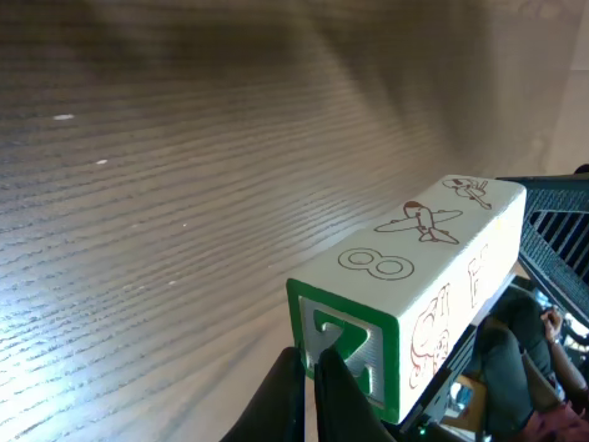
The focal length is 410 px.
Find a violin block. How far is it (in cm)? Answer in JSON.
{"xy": [389, 292], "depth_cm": 9.3}
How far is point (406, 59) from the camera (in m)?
0.267
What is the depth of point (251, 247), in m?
0.201
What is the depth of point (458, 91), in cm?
35.0
